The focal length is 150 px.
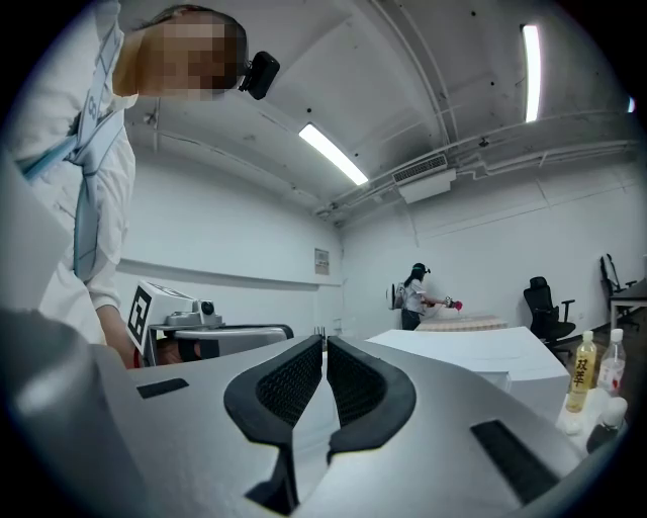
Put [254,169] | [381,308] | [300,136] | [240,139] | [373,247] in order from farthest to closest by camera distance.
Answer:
[373,247]
[381,308]
[254,169]
[240,139]
[300,136]

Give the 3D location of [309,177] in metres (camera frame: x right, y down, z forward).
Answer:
(-0.258, -1.474, 2.518)

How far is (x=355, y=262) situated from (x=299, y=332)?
182.2 centimetres

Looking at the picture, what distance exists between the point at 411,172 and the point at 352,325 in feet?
9.913

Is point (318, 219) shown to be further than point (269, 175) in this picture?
Yes

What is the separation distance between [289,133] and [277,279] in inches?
84.77

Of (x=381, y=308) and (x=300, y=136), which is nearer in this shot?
(x=300, y=136)

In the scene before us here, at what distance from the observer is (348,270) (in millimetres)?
3399

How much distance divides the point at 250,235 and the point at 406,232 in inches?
106.76

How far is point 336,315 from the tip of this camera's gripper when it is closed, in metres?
3.261

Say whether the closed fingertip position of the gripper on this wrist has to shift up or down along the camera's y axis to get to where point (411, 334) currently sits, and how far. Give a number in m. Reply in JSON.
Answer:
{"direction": "down", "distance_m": 0.170}

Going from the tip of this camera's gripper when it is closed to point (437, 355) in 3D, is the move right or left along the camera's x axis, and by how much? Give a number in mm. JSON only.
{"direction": "right", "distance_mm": 226}

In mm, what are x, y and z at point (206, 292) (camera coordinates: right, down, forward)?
(-1501, 414, 1654)

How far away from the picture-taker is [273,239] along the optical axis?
7.931 ft

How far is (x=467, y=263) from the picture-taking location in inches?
75.08

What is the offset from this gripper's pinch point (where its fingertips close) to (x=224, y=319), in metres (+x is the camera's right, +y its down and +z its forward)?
(-1.308, 0.724, 1.641)

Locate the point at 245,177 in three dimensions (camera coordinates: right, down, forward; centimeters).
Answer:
(-129.2, -135.4, 215.9)

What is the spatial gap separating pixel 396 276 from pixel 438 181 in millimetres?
1769

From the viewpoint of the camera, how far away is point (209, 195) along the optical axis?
1774 millimetres

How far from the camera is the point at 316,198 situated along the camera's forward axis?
8.808 ft

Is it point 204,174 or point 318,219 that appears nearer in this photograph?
point 204,174

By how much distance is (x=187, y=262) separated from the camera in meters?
1.497

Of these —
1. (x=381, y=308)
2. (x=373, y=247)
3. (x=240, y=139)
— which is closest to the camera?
(x=240, y=139)

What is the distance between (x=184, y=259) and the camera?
4.835ft

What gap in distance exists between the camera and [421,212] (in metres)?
2.508

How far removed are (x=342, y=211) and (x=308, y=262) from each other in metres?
1.320

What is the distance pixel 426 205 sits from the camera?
8.056ft
